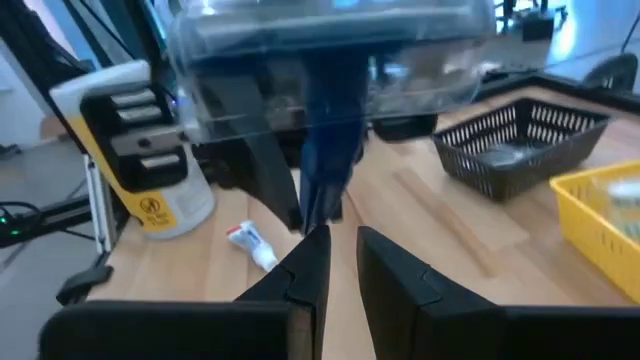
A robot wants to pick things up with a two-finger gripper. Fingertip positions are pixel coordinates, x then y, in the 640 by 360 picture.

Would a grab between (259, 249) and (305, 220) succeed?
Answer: No

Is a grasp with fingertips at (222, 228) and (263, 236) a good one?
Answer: No

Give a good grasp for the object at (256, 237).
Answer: [[235, 256], [271, 236]]

